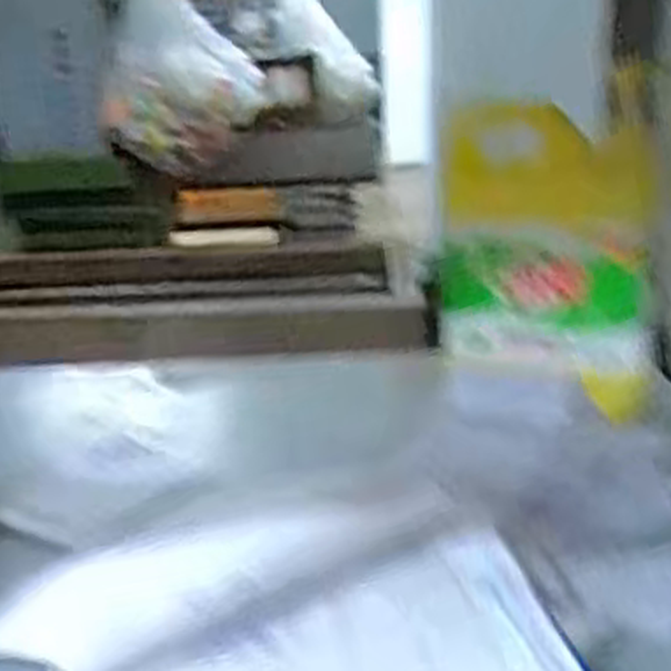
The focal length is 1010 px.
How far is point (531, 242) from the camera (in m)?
0.680
